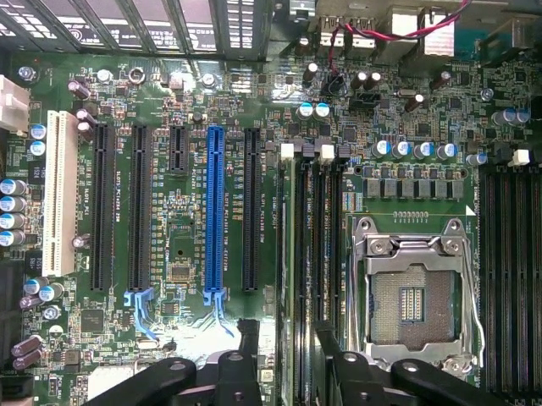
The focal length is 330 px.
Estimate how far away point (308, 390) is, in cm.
19.2
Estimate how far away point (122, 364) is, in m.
0.186
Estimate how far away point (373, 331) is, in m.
0.196
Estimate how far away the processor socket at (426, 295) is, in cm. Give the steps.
True span: about 7.9 cm
Opposite edges: (347, 294), (473, 297)
Span in pixels = sqrt((473 - 347)^2 + (297 - 294)^2) = 126 px
Depth = focal length * true span / span in pixels = 330 * 7.9 / 126 = 20.7 cm
